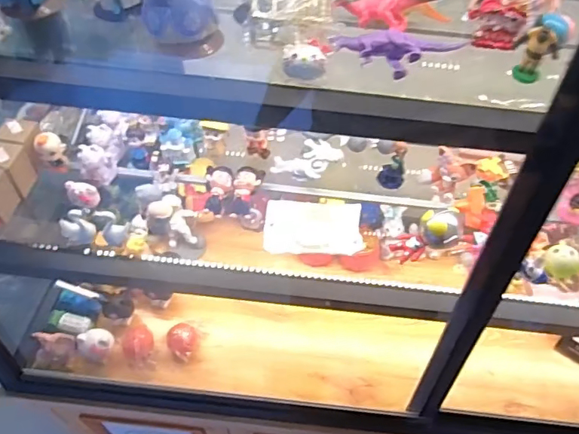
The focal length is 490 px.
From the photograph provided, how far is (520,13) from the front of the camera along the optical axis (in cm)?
52.0

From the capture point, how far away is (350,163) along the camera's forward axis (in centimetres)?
108.1

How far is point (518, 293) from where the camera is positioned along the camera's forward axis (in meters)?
1.040

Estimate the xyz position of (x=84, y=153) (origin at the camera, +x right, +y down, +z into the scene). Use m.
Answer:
(-0.321, -0.100, 0.785)

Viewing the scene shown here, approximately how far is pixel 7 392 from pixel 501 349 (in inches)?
36.57

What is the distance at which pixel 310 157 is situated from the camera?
0.836m

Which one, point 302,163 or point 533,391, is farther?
point 533,391

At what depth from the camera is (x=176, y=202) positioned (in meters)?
1.025

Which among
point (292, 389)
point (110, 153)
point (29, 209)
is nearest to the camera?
point (110, 153)

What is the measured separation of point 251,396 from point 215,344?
0.136 metres

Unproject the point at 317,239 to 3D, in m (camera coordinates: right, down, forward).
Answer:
(0.044, 0.035, 0.748)

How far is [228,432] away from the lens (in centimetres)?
100.5

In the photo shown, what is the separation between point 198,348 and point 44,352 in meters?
0.267

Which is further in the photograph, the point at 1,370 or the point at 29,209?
the point at 29,209

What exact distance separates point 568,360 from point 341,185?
1.925 feet

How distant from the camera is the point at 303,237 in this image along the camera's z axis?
0.750 m

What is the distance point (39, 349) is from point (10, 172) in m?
0.346

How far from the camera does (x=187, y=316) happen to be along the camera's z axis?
1014 millimetres

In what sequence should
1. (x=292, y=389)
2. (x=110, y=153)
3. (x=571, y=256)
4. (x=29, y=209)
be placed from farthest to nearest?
(x=29, y=209), (x=292, y=389), (x=110, y=153), (x=571, y=256)

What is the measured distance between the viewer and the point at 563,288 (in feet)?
3.405

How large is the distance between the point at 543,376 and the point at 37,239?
107.1cm

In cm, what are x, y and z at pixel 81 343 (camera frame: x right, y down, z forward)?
(-36.7, 22.6, 88.7)
